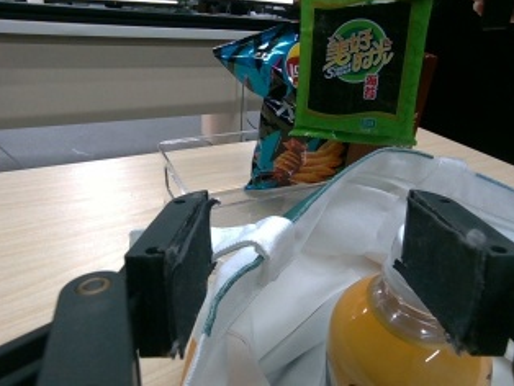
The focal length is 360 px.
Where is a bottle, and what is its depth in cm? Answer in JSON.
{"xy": [388, 349], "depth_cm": 12.1}
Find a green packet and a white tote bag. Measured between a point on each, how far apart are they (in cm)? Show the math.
Green packet: pixel (362, 31), depth ≈ 28.9 cm
White tote bag: pixel (274, 332), depth ≈ 27.0 cm
Offset in the image plane ≈ 24.9 cm
Depth offset = 28.9 - 27.0 = 1.9 cm
Straight-line distance = sqrt(offset in the image plane^2 + depth offset^2) = sqrt(24.9^2 + 1.9^2) = 25.0 cm
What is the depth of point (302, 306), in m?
0.293
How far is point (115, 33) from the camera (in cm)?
135.4
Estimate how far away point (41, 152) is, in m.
1.914
